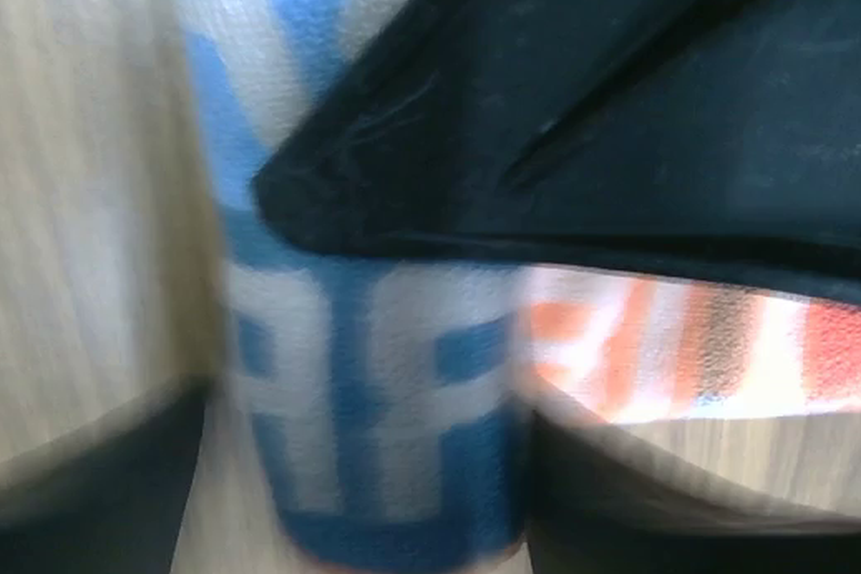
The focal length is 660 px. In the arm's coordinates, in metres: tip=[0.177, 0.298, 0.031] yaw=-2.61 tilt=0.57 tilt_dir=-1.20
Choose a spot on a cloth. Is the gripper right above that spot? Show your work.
Cloth: at (374, 375)
Going straight down, the gripper lands at: (352, 386)
Offset right in the image ~ 0.002 m
Offset up in the image ~ 0.022 m
Image right, in the arm's axes = (cos(yaw), sin(yaw)) = (cos(-2.61), sin(-2.61)) = (-0.862, -0.507)
Image up, in the arm's axes = (-sin(yaw), cos(yaw)) = (0.507, -0.862)
Move = offset right * image right + offset up * image up = 0.002 * (-0.862, -0.507) + 0.022 * (0.507, -0.862) = (0.009, -0.020) m
Goal = tip + move = (0.177, 0.298) + (0.009, -0.020) = (0.186, 0.278) m
Length of the move = sqrt(0.009**2 + (-0.020)**2) = 0.022 m
Lined up (within 0.02 m)? 0.022 >= 0.02, so no
